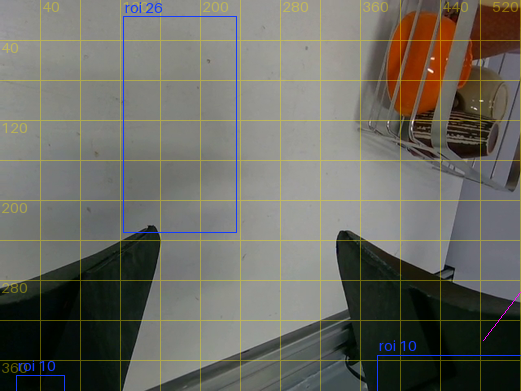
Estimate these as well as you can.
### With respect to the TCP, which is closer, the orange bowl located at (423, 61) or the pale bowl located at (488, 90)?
orange bowl

